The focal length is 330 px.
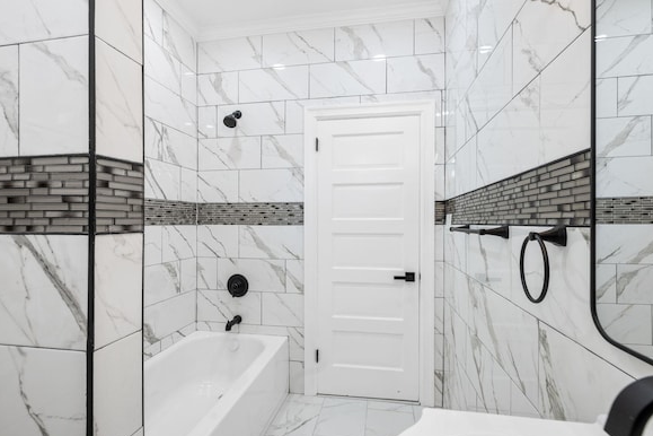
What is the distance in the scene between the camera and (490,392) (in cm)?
135

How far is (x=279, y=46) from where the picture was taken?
2543mm

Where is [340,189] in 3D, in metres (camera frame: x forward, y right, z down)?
(2.46, 0.10, -0.21)

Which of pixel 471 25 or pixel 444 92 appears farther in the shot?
pixel 444 92

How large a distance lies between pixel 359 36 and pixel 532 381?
7.73 ft

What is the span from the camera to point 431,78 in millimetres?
2354

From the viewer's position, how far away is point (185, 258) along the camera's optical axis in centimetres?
252

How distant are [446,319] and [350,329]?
69 centimetres

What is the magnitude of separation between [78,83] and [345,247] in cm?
193

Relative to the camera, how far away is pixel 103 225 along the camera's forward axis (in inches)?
29.3

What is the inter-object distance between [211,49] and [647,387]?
3.03m

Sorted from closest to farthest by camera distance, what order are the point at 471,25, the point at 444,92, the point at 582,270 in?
the point at 582,270 < the point at 471,25 < the point at 444,92

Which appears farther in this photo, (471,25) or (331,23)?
(331,23)

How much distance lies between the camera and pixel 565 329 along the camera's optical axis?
804 millimetres

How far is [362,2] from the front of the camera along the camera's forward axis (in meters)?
2.32

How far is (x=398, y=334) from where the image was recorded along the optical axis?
2387 mm

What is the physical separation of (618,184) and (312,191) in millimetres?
1984

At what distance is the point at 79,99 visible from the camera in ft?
2.39

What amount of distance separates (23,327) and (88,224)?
30 centimetres

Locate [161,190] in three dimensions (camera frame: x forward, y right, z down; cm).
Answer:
(225, -110, -18)

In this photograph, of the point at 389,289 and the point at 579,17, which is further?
the point at 389,289

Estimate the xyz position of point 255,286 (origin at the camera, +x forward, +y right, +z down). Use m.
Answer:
(2.57, -0.55, 0.53)

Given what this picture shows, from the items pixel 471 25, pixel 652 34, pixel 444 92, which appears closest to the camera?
pixel 652 34
